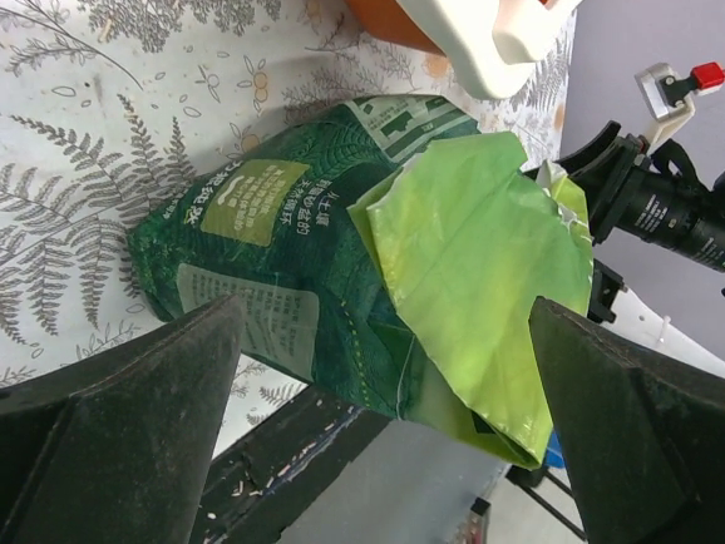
> Under 40 millimetres from my fingertips to the green bag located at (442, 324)? True or false?
True.
